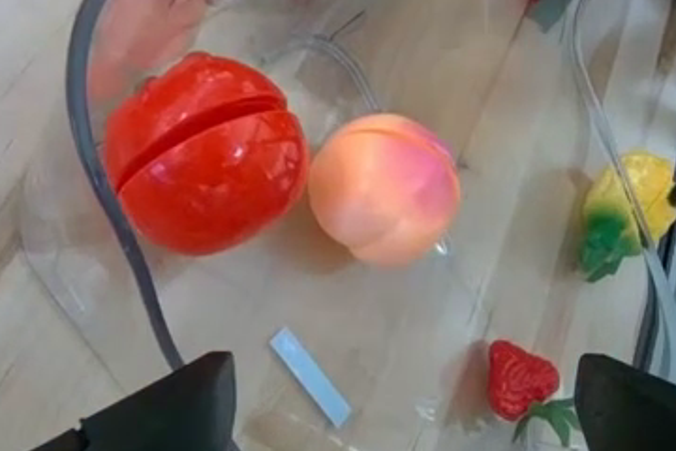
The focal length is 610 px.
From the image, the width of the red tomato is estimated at 50 mm.
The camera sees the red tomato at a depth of 150 mm.
